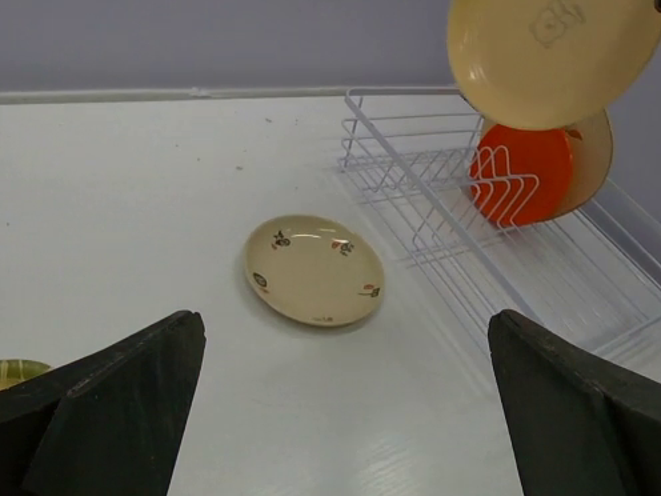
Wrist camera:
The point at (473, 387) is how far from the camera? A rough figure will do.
Around 51 cm.

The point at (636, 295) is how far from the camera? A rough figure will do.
Around 70 cm.

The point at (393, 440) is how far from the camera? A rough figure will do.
Around 44 cm.

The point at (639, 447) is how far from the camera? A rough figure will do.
Around 7 cm.

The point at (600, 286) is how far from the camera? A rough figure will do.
Around 69 cm.

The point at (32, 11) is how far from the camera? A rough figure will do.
Around 58 cm.

